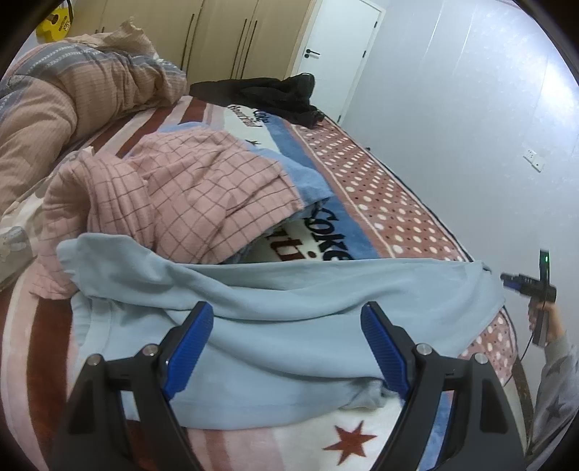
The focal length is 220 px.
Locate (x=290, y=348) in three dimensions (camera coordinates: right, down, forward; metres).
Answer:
(0.002, 0.095, 0.188)

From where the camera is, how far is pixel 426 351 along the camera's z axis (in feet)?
0.215

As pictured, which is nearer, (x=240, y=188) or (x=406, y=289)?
(x=240, y=188)

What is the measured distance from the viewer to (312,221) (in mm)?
361

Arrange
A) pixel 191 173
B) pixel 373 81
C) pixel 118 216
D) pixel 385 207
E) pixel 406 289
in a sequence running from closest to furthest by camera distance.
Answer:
pixel 118 216
pixel 191 173
pixel 406 289
pixel 385 207
pixel 373 81

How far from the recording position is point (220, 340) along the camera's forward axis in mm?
178

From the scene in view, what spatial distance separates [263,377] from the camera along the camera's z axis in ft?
0.556

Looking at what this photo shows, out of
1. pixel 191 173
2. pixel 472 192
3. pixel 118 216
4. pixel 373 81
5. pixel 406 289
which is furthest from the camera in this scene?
pixel 373 81

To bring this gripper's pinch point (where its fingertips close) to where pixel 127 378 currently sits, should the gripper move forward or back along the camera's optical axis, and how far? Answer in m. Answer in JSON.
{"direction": "back", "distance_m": 0.079}

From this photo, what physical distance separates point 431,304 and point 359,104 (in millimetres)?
2738

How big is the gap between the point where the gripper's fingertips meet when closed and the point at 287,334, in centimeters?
8.5

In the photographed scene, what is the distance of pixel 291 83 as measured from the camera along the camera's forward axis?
0.738 meters

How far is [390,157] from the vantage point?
1958 mm

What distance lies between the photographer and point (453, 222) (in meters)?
1.399

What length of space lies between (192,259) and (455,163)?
192.5 cm

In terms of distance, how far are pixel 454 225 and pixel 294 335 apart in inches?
70.58

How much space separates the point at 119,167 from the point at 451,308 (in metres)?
0.455

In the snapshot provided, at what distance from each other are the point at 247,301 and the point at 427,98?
222.6 cm

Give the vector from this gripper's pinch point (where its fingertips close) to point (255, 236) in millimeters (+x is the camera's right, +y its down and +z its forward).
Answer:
(-29, -42, 66)

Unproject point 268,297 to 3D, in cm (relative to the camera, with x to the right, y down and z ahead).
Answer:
(-1.9, 5.1, 20.9)

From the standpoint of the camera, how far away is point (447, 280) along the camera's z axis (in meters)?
0.325

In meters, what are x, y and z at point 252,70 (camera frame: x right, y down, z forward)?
(-0.288, -1.429, 1.399)

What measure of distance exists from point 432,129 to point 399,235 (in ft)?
5.783

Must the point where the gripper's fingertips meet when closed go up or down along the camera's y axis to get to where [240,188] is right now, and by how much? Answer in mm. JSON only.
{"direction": "up", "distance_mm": 86}

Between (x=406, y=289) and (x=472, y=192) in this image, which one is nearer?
(x=406, y=289)

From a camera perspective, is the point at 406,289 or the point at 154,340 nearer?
the point at 154,340

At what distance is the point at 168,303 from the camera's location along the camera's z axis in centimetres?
16.9
